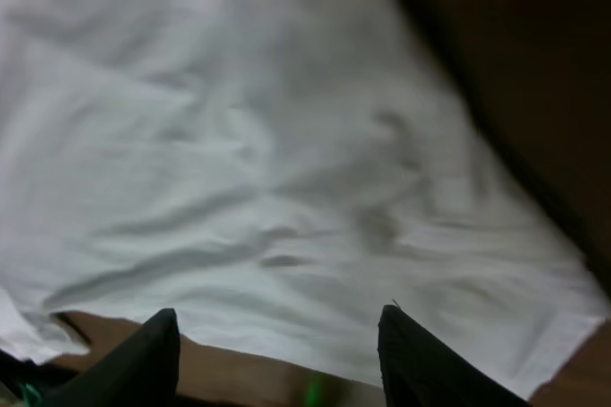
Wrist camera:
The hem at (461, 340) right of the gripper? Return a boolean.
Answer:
true
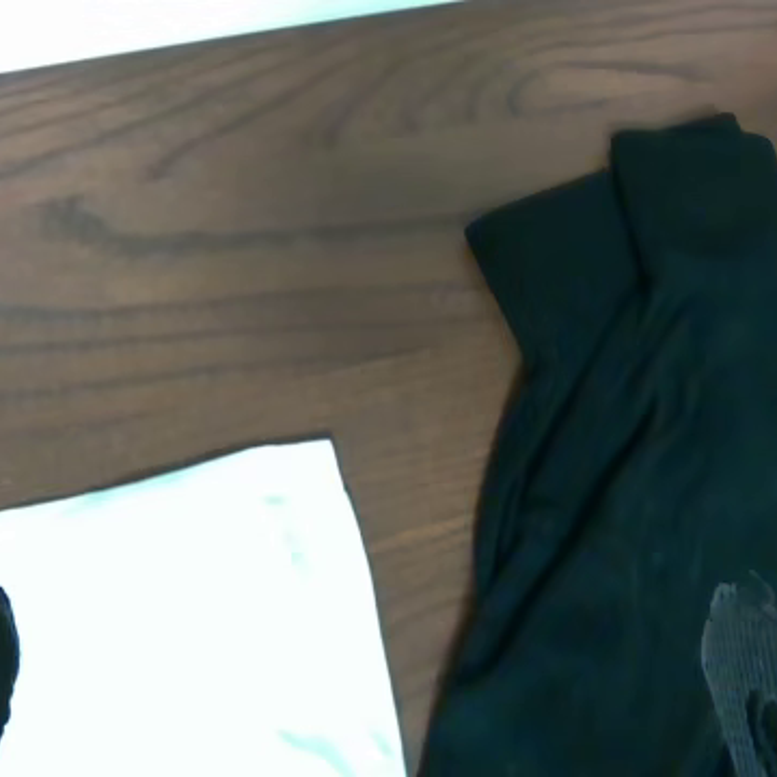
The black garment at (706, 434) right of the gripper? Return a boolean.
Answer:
true
